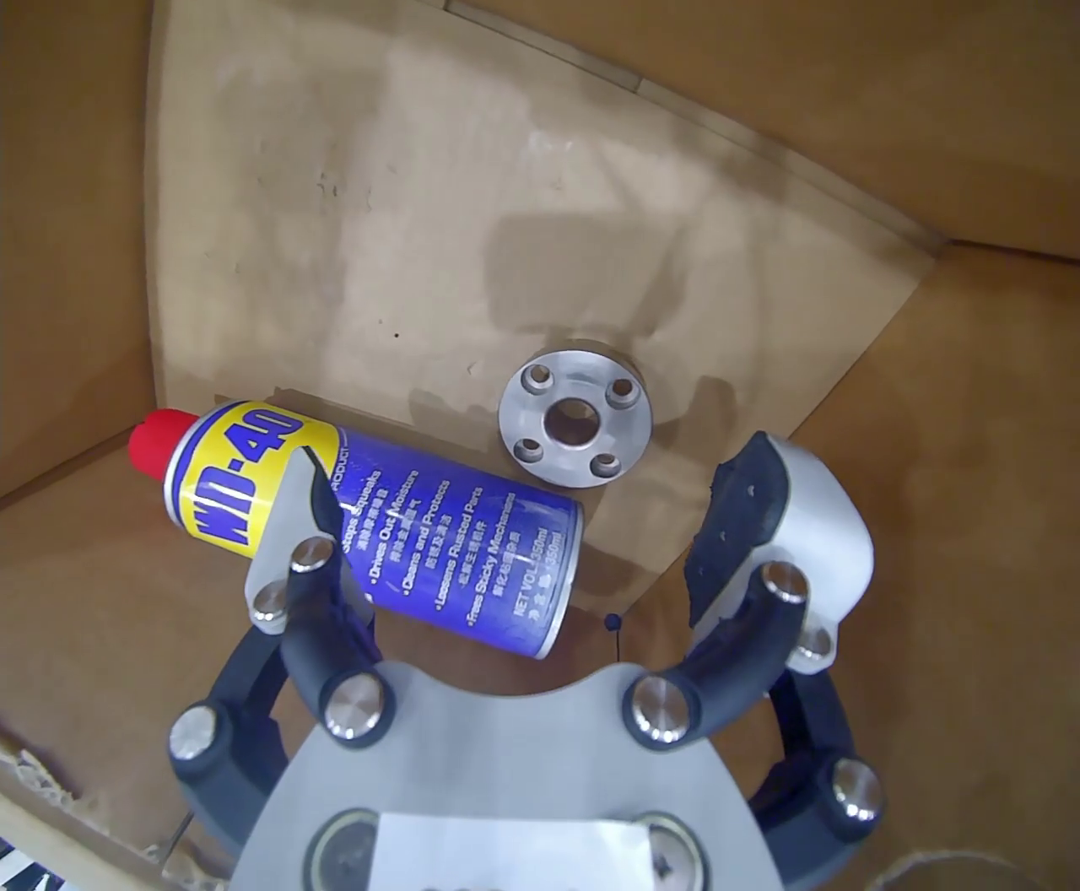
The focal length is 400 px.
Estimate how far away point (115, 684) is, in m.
0.123
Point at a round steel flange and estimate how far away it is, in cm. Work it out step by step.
Position in the image: (575, 413)
Endpoints: (499, 418), (651, 418)
Size in pixels = 651 - 499 = 152 px
True size ~ 5.6 cm
Depth = focal length * true size / size in pixels = 400 * 5.6 / 152 = 14.7 cm
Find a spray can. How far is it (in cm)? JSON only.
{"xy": [451, 546], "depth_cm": 14.1}
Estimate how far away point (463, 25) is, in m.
0.116
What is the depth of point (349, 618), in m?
0.078
